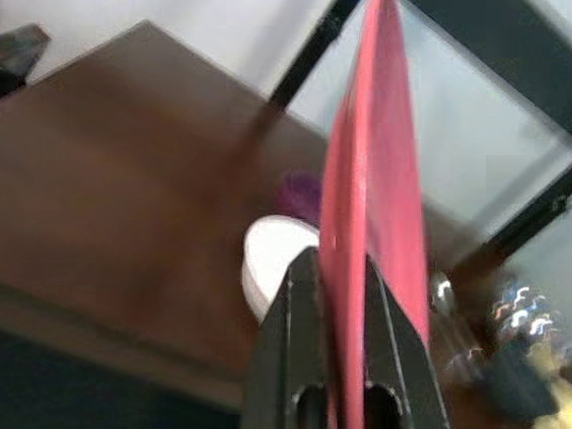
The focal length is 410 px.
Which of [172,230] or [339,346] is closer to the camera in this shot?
[339,346]

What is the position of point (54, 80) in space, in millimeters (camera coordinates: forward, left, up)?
(465, 263, 152)

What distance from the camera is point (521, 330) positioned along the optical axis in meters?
0.605

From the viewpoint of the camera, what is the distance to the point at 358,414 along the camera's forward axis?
0.064 m

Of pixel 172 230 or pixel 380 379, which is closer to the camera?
pixel 380 379

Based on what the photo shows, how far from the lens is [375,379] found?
6.5cm

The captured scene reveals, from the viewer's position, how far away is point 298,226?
0.456 meters

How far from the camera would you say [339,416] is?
7.0 cm

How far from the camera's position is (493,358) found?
52.6cm

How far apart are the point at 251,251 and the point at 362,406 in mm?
332

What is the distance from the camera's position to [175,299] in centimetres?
33.1

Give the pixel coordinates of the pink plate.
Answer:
(372, 173)

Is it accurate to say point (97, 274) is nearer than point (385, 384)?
No

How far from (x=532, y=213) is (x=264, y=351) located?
4.275 feet

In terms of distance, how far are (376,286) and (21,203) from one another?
326 mm

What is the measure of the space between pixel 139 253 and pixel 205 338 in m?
0.091

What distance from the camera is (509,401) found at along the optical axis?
48.3cm

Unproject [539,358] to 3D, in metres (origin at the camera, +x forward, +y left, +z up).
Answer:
(0.582, -0.362, -0.206)
